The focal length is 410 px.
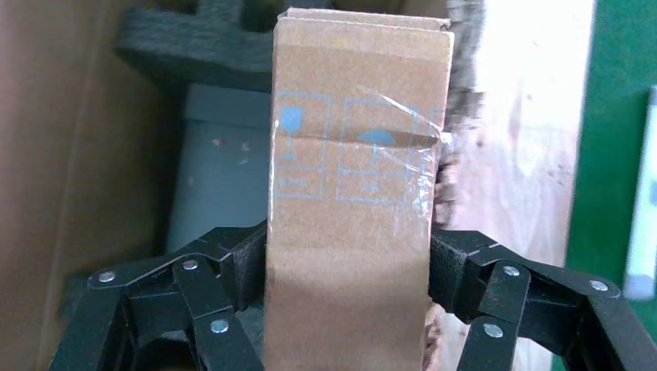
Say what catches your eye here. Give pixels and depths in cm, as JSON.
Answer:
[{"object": "box", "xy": [354, 182], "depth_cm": 12.3}]

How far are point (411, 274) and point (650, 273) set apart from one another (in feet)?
1.325

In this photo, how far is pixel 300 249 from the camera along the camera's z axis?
0.125 meters

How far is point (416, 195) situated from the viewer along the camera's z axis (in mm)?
125

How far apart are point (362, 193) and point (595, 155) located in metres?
0.379

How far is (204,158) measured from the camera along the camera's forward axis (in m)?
0.461

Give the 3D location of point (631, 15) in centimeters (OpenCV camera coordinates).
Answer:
(29.3, -16.5, 40.1)

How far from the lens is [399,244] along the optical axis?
0.126 metres

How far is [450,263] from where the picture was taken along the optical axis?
0.123 metres

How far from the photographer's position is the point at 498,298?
0.097m

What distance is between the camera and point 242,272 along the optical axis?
12.1 centimetres

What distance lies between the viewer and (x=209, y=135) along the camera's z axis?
459 mm

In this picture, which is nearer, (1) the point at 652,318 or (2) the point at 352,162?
(2) the point at 352,162

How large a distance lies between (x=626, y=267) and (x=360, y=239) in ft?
1.319

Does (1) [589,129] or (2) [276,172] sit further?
(1) [589,129]

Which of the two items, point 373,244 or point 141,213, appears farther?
point 141,213

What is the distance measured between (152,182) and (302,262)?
392 millimetres

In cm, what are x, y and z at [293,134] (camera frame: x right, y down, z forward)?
(-1.1, -1.5, 12.1)
